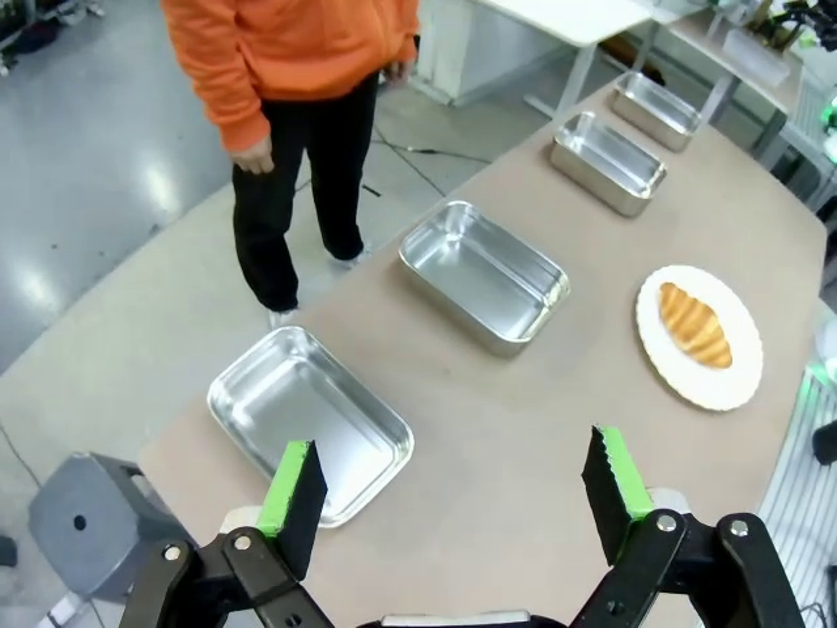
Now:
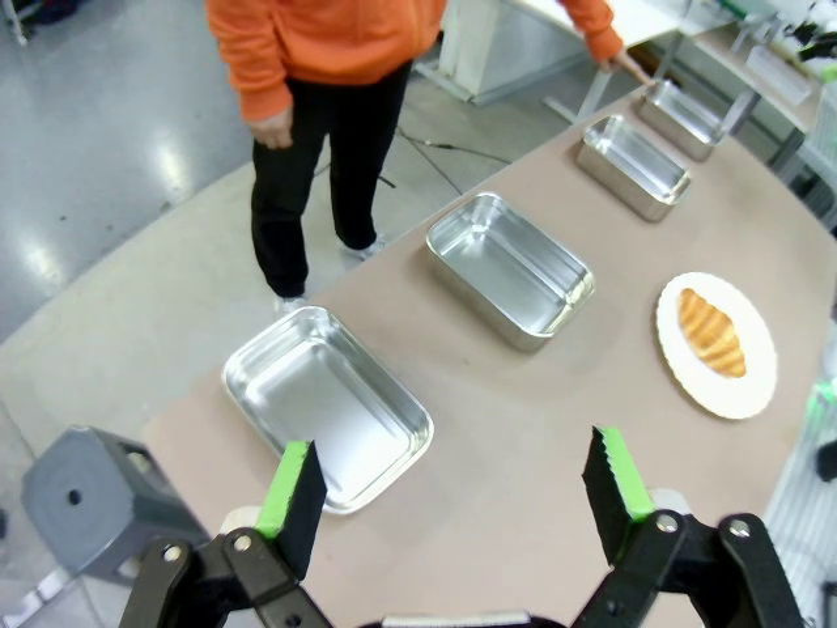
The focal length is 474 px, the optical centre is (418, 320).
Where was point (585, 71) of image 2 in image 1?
[562, 66]
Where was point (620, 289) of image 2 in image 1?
[599, 288]
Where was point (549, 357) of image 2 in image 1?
[530, 361]
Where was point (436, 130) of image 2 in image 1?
[418, 135]
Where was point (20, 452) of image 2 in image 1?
[25, 480]
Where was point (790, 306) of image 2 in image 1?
[776, 292]
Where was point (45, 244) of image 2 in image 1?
[39, 272]
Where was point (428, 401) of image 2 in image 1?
[409, 412]
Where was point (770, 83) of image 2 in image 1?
[748, 66]
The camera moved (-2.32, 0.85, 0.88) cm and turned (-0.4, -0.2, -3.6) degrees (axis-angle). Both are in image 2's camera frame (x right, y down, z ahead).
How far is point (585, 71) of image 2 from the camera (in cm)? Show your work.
Same point in image 1: (562, 66)
Lens distortion: too large to triangulate
Depth ≈ 250.6 cm
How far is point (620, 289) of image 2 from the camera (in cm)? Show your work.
Same point in image 1: (599, 288)
Lens distortion: too large to triangulate
Depth ≈ 59.3 cm
